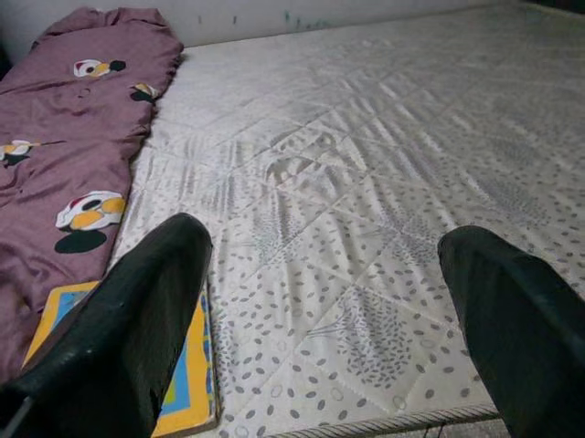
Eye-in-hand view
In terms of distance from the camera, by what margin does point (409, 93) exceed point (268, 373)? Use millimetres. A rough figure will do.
456 mm.
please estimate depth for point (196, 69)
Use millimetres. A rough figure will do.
1081 mm.
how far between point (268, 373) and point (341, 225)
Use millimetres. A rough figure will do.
204 mm.
